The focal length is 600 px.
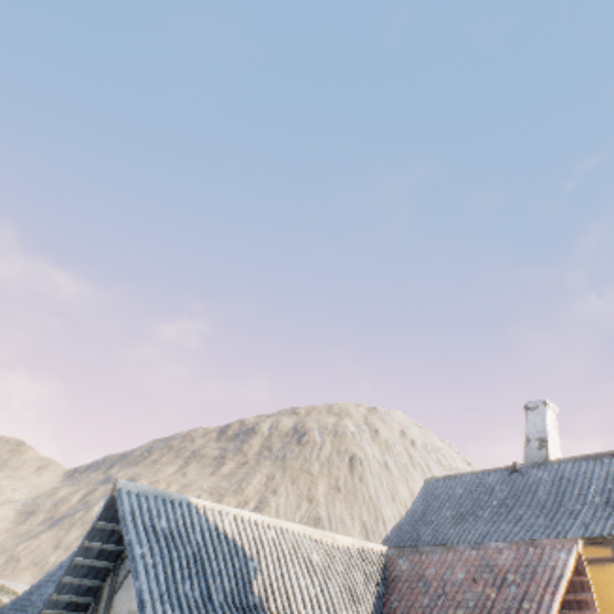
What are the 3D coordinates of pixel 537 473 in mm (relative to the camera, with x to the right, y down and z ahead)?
(7677, 5572, 18628)

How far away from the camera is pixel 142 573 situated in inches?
399

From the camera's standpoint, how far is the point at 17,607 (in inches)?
630

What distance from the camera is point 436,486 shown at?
2167 cm

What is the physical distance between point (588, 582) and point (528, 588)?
1.64m

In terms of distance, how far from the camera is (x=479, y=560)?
13.2 meters

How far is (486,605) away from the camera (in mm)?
11687

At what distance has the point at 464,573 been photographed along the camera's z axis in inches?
515

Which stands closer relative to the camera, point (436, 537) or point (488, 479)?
point (436, 537)

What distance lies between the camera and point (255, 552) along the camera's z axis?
12510mm

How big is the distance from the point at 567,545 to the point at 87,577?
9.93m

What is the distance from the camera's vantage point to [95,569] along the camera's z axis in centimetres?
1212

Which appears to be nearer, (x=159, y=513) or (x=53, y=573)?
(x=159, y=513)

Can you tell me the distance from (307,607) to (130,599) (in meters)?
3.42

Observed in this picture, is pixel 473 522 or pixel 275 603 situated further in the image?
pixel 473 522

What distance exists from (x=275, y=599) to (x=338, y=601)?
183 cm

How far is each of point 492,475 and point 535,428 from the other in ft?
7.44

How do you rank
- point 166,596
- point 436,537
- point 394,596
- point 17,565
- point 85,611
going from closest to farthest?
point 166,596
point 85,611
point 394,596
point 436,537
point 17,565

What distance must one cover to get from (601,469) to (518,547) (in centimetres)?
587

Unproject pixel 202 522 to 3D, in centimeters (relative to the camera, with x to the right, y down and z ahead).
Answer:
(-204, 443, 1222)

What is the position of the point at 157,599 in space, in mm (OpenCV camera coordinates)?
(-2372, 4807, 9781)

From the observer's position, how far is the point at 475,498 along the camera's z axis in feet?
63.9

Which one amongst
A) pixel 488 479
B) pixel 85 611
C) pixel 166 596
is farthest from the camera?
pixel 488 479
